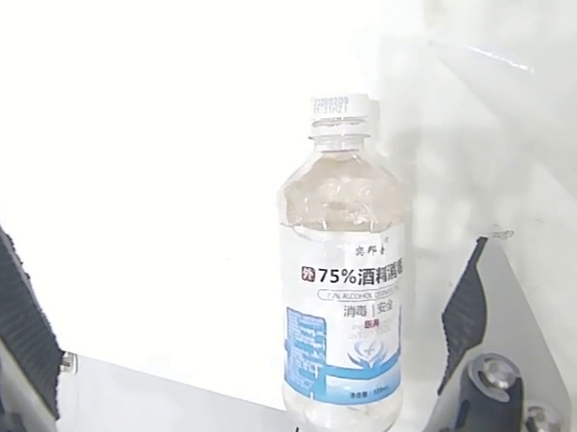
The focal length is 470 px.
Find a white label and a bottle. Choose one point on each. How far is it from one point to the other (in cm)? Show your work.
White label: pixel (339, 281), depth ≈ 22.1 cm
Bottle: pixel (344, 206), depth ≈ 21.9 cm
Difference across the image ≈ 3.5 cm
Depth difference = 22.1 - 21.9 = 0.2 cm
Straight-line distance = √(difference across the image² + depth difference²) = √(3.5² + 0.2²) = 3.5 cm
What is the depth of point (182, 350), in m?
0.33
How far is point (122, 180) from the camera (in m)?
0.31
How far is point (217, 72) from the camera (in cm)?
27.7
